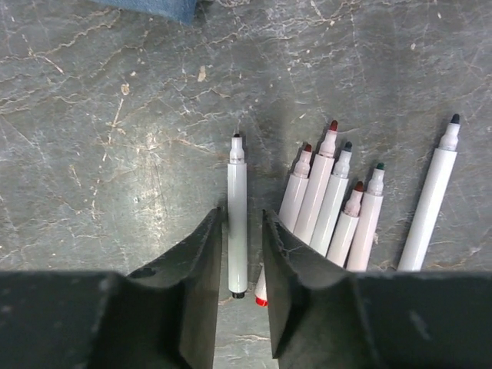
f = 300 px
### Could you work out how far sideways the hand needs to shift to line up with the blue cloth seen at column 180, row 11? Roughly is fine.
Around 1 inch to the left.

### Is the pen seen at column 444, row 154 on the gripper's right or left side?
Right, I think.

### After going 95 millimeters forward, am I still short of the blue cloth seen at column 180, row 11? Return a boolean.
False

